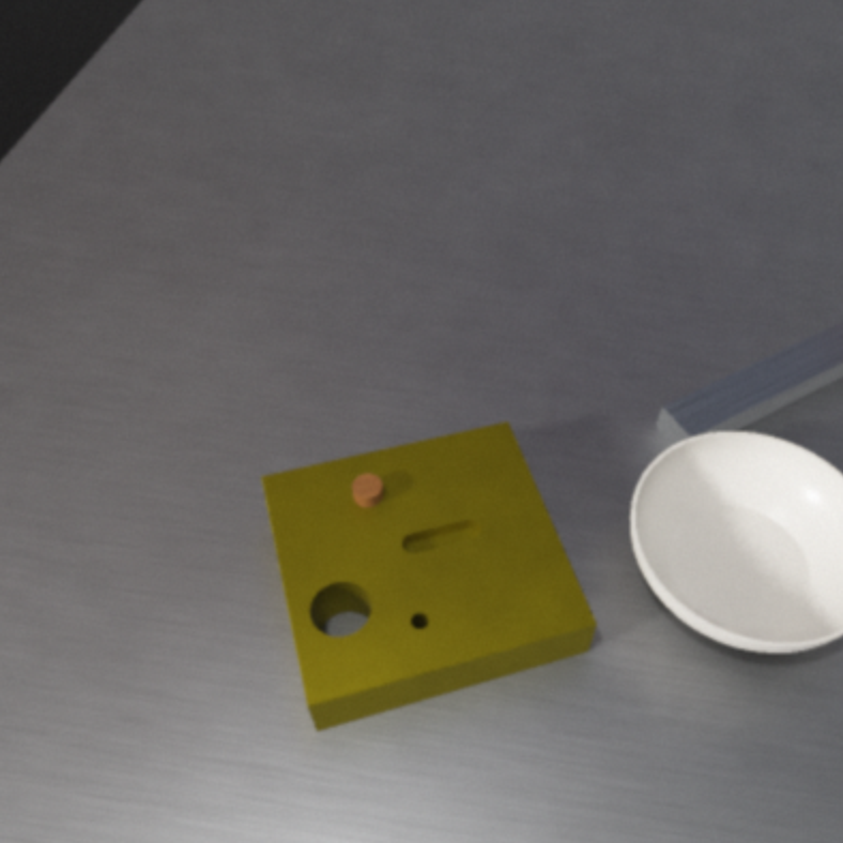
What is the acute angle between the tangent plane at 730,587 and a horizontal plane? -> 0 deg.
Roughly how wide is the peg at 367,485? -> 11 millimeters.
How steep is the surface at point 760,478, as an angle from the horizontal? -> 47 deg.
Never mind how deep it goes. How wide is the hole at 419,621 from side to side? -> 6 millimeters.
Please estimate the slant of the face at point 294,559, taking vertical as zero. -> 90 deg.
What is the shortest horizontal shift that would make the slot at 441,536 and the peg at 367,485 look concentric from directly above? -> 33 millimeters.
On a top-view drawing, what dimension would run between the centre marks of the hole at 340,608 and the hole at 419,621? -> 28 millimeters.
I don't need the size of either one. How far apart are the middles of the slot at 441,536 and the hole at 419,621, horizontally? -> 35 millimeters.
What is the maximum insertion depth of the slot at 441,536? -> 6 millimeters.
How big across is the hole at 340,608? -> 21 millimeters.
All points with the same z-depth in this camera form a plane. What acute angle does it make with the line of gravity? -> 49 deg.
